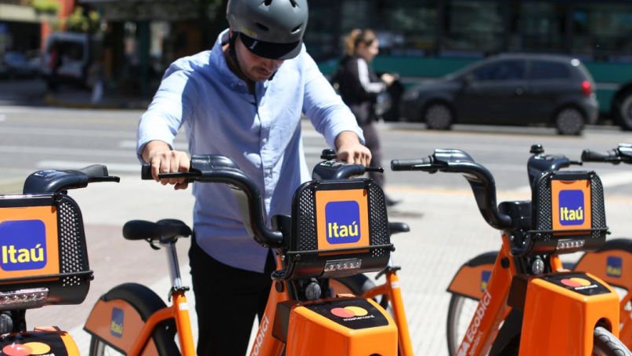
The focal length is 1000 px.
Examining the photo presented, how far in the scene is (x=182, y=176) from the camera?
8.91 ft

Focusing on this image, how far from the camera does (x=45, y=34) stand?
64266 mm

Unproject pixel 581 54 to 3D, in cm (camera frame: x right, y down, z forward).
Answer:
(600, -279, 2254)

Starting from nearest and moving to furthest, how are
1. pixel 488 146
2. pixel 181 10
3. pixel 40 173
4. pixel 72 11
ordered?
pixel 40 173 < pixel 488 146 < pixel 181 10 < pixel 72 11

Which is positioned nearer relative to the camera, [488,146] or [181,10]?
[488,146]

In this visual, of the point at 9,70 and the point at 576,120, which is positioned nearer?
the point at 576,120

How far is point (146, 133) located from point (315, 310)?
0.73 m

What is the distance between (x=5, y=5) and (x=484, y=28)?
136ft

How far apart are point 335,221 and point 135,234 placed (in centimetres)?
82

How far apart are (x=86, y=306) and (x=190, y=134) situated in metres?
2.68

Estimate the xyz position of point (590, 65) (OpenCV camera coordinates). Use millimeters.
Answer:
(6162, -2519, 22367)

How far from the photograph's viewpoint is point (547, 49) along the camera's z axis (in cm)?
2281

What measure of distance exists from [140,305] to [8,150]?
40.1 ft

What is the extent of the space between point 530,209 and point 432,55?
19941 millimetres

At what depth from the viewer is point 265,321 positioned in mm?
2988

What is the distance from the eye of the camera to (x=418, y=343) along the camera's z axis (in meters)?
5.38

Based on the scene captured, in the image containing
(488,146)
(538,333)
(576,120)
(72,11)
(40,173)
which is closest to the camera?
(40,173)

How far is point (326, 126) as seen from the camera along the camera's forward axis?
339 cm

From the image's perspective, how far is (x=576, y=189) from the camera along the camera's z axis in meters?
3.49

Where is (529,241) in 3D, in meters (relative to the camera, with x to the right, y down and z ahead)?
(0.73, 0.22, 3.41)

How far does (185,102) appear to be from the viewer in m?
3.28

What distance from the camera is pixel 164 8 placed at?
30691 mm

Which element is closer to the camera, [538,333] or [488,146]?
[538,333]
